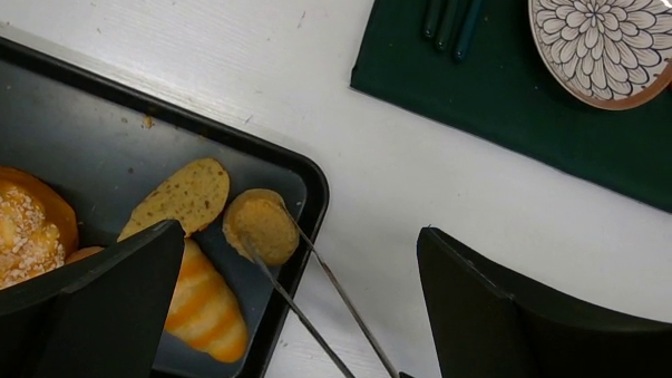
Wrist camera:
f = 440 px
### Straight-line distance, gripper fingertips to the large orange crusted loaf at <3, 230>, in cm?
That's about 23.1 centimeters.

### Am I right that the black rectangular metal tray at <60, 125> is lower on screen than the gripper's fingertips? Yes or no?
No.

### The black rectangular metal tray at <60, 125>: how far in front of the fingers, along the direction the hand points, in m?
0.176 meters in the pointing direction.

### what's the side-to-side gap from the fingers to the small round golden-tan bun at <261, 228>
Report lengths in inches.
Estimate: 1.6 inches left.

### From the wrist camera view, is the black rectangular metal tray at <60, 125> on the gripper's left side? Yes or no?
yes

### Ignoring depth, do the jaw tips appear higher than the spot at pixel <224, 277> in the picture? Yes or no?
Yes.

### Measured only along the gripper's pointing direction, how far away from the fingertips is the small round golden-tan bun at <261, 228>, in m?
Roughly 0.118 meters ahead of the tips.

